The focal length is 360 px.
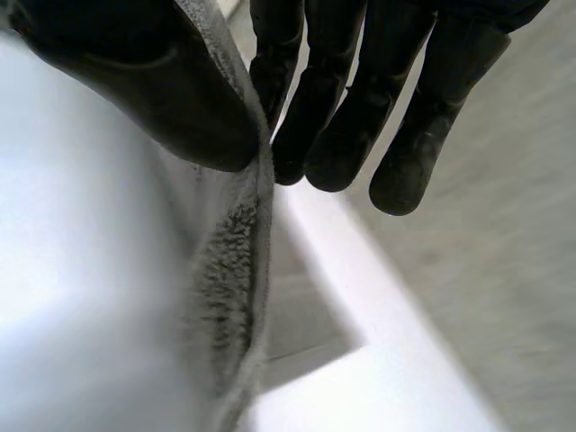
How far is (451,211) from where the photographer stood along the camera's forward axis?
2.009 ft

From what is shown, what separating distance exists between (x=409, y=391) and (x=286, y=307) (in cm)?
19.7

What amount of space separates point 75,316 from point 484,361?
1.998 ft

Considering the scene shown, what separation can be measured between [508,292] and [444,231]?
13.5 cm

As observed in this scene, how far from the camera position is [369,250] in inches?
25.12

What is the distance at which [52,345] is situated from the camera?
0.664 feet

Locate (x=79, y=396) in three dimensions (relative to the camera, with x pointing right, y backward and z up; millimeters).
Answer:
(-114, -195, -102)

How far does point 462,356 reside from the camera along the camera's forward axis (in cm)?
59.7

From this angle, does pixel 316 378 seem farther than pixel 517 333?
No

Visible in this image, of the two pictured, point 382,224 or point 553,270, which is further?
point 382,224

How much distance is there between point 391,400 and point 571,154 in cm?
44.2

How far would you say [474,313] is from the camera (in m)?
0.588

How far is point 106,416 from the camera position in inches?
7.77

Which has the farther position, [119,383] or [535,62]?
[535,62]

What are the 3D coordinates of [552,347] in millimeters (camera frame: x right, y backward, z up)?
(400, -526, -202)

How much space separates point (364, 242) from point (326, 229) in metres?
0.116

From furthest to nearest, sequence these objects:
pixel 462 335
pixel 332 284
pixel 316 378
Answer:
pixel 462 335 → pixel 332 284 → pixel 316 378

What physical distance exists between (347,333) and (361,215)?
1.091 ft

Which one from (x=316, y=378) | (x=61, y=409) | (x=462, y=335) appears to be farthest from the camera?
(x=462, y=335)

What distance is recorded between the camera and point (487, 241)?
1.900 ft

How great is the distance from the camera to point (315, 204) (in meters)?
0.599

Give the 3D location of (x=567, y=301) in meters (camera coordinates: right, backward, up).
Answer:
(0.415, -0.516, -0.131)

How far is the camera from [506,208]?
0.565m
